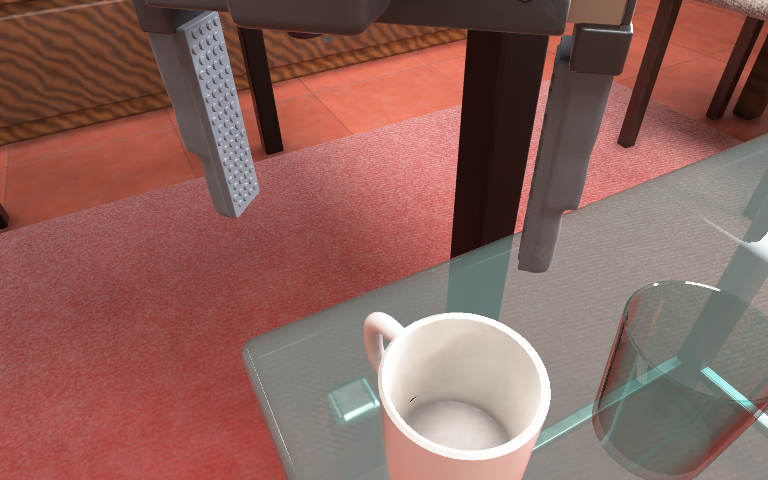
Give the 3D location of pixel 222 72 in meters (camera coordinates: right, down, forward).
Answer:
(-0.056, -0.059, 0.179)

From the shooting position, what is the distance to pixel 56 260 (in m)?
1.084

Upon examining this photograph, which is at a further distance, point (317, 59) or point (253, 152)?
point (317, 59)

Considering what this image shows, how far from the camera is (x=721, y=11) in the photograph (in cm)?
220.3

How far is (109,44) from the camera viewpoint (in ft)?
4.765

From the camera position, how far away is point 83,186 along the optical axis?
4.346ft

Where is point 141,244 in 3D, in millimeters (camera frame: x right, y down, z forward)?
(-528, 10, 1115)

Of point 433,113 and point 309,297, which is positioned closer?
point 309,297

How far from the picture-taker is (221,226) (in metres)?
1.155

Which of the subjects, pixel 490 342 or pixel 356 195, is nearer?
pixel 490 342

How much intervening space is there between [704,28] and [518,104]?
2.129 m

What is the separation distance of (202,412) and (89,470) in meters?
0.166

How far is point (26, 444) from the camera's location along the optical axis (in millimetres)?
771

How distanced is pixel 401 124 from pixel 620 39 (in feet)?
4.593

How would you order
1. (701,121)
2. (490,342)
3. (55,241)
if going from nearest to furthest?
1. (490,342)
2. (55,241)
3. (701,121)

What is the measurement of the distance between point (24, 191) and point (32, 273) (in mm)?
380

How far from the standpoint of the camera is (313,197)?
122.9 cm

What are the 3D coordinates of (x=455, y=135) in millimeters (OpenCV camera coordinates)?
(200, -292, 1432)

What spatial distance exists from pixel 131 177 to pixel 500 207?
45.56 inches

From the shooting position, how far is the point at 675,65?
1.792 m

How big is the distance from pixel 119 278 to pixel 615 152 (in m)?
1.222

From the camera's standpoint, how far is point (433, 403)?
12.45 inches

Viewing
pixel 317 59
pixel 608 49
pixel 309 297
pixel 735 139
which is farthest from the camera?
pixel 317 59
